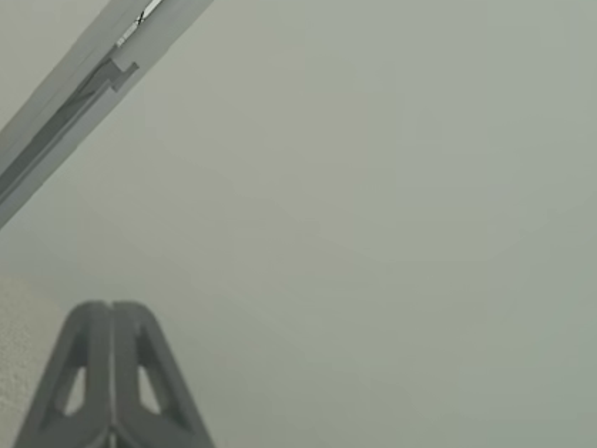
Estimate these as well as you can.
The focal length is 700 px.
From the camera, how far is the point at (x=304, y=20), in centimeters? Tell me briefly.
The depth of the point at (x=304, y=20) is 75.2 centimeters.
Camera-to-point at (x=450, y=238) range, in centimeters? Answer in a sentence.
The range from the camera to the point at (x=450, y=238) is 92.7 centimeters.
For the point at (x=205, y=113) and the point at (x=321, y=328), which is farther from the camera? Answer in a sentence.
Checking the point at (x=205, y=113) against the point at (x=321, y=328), the farther from the camera turns out to be the point at (x=321, y=328).
Which would the camera see as farther away: the point at (x=339, y=140) or the point at (x=89, y=0)? Answer in a sentence.
Of the point at (x=339, y=140) and the point at (x=89, y=0), the more distant from the viewpoint is the point at (x=339, y=140).
Depth of the point at (x=335, y=380) from the viewer, in centimeters? Answer in a sentence.
Seen from the camera, the point at (x=335, y=380) lies at a depth of 97.2 centimeters.
